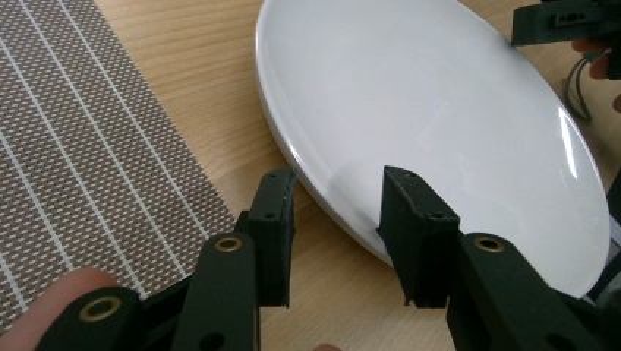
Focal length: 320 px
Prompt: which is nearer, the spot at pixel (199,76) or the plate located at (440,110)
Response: spot at pixel (199,76)

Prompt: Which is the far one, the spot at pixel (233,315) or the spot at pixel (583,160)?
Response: spot at pixel (583,160)

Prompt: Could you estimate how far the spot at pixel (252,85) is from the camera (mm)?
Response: 155

